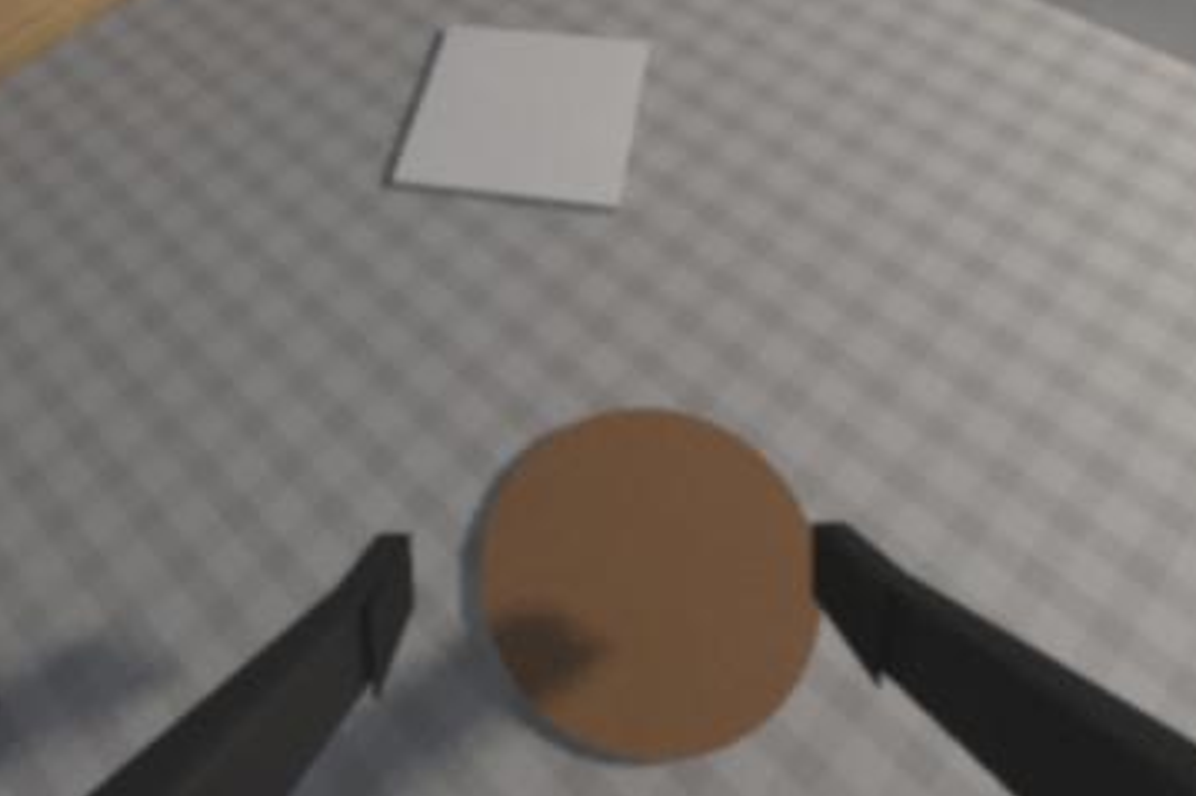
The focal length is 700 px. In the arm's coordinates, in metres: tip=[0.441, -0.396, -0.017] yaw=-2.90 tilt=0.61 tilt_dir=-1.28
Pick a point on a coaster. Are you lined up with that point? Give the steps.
Coaster: pixel (651, 584)
Spot straight below the gripper: (609, 586)
Offset right in the image: about 0.011 m
Offset up in the image: about 0.000 m
Image right, in the arm's axes = (cos(yaw), sin(yaw)) = (cos(-2.90), sin(-2.90)) = (-0.971, -0.239)
Image up, in the arm's axes = (-sin(yaw), cos(yaw)) = (0.239, -0.971)
Move = offset right * image right + offset up * image up = 0.011 * (-0.971, -0.239) + 0.000 * (0.239, -0.971) = (-0.011, -0.003) m
Target = tip + move = (0.441, -0.396) + (-0.011, -0.003) = (0.430, -0.399) m
Distance to move = sqrt((-0.011)^2 + (-0.003)^2) = 0.011 m
Lined up (within 0.02 m)? 0.011 < 0.02, so yes
